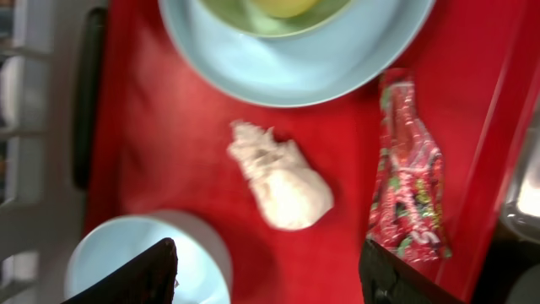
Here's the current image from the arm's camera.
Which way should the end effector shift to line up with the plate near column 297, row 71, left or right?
right
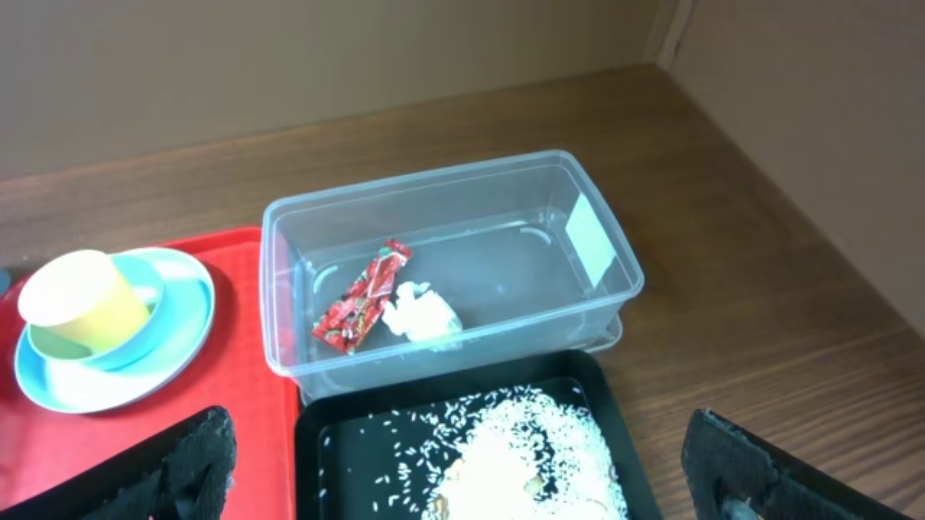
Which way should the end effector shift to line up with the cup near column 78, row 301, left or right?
left
